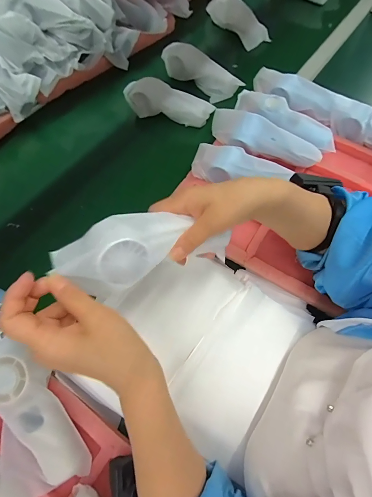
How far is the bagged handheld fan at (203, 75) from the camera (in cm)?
64.5
